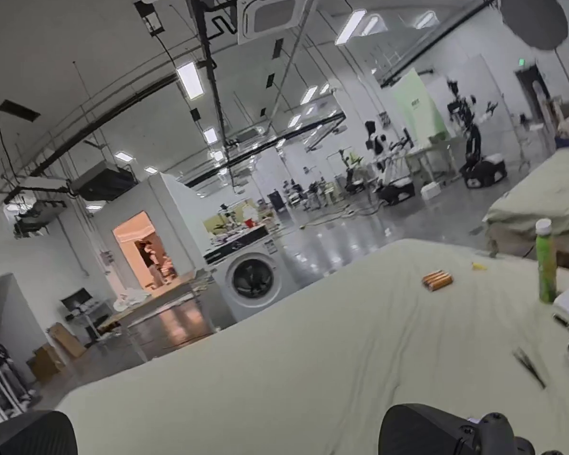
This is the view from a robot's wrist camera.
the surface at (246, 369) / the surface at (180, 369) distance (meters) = 0.35
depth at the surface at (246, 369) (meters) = 0.75
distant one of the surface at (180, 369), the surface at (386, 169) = surface at (386, 169)
